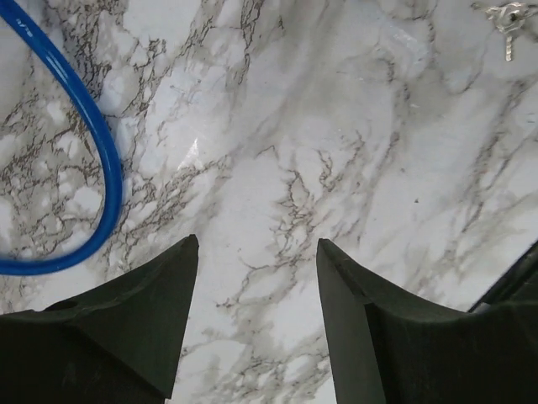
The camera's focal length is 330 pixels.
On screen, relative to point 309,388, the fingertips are higher.
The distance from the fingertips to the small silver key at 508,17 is 24 cm.
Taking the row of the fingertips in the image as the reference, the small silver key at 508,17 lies above it.
